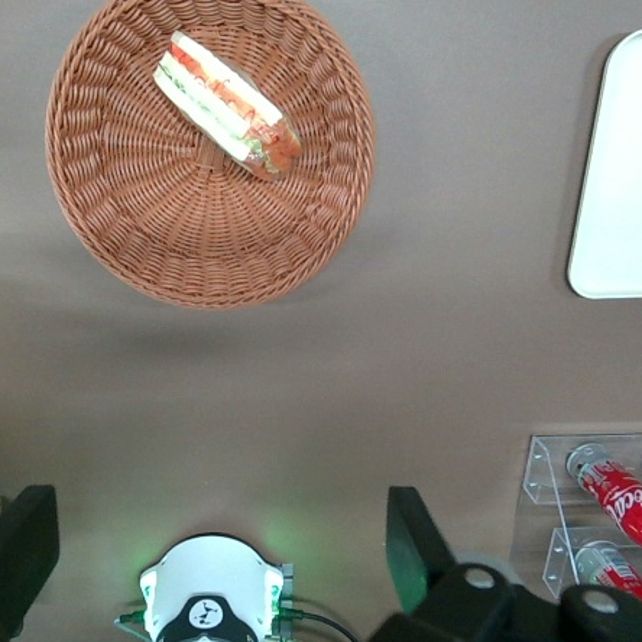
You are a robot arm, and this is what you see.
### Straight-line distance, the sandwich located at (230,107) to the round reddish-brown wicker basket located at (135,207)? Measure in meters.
Around 0.169 m, point to point.

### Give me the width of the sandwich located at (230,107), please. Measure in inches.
Somewhere near 2.0 in.

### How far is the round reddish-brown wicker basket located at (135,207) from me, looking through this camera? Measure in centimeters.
55.6 cm, roughly.

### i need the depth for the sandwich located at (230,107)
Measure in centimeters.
The sandwich located at (230,107) sits about 43.3 cm away.

